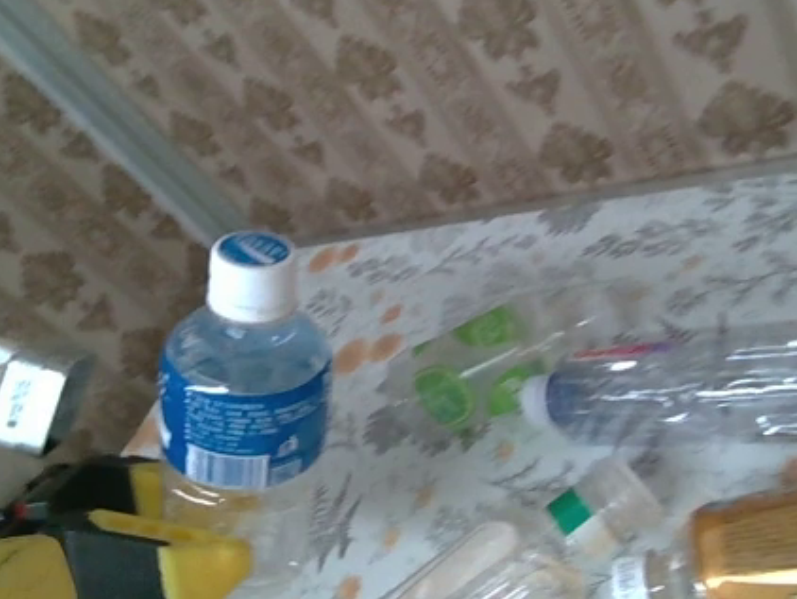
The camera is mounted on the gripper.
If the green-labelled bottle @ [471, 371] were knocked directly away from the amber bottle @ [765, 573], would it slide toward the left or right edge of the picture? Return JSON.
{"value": "left"}
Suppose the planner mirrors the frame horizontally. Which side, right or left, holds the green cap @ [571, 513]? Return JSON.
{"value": "left"}
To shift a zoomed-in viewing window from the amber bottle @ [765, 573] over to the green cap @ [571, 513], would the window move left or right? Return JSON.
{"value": "left"}
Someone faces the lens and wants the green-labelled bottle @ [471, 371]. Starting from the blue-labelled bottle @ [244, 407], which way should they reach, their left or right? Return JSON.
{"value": "left"}
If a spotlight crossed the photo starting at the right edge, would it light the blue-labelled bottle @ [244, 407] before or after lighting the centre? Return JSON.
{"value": "after"}
